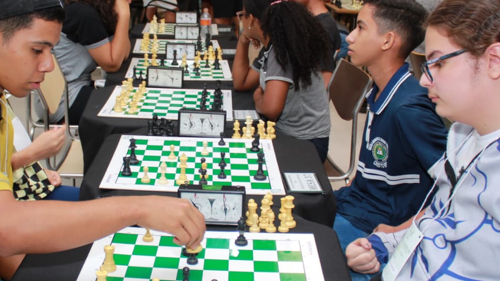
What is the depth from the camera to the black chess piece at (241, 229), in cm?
159.3
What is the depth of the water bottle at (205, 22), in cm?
494.5
